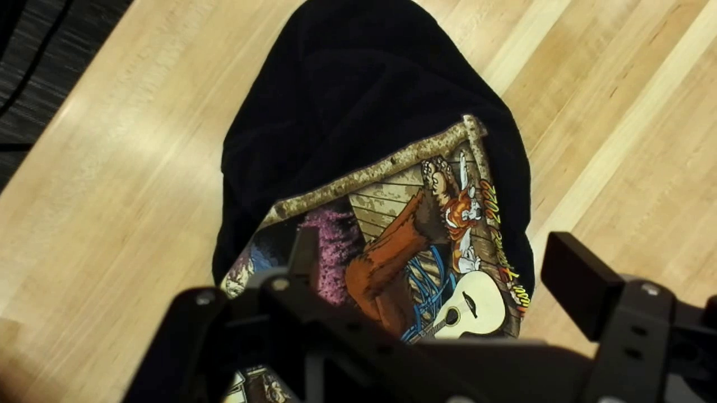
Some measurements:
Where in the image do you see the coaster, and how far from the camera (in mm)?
The camera can't see the coaster from here.
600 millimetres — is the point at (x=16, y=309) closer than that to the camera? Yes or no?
Yes.
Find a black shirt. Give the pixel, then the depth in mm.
(x=347, y=123), 305 millimetres
